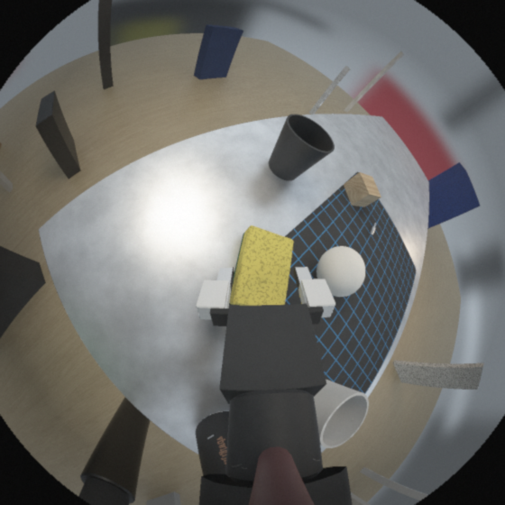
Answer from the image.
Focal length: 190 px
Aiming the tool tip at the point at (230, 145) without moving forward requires 4.9 cm to the left and 12.6 cm up.
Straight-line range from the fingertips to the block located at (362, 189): 25.7 cm.
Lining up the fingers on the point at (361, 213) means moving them 20.9 cm to the right and 1.3 cm up.
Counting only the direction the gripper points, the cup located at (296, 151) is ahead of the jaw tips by 9.3 cm.
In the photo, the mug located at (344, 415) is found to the right of the gripper.
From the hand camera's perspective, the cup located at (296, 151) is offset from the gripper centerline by 11.9 cm up.
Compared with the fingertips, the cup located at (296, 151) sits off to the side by 4.4 cm to the right.
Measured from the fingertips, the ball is 9.1 cm away.
